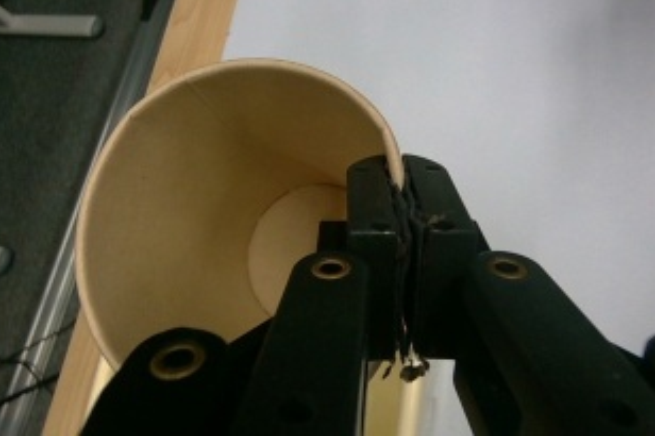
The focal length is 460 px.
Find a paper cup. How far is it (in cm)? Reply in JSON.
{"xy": [215, 186], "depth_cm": 15.8}
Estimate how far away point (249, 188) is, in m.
0.171
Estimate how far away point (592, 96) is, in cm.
36.5
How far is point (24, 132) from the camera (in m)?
1.482
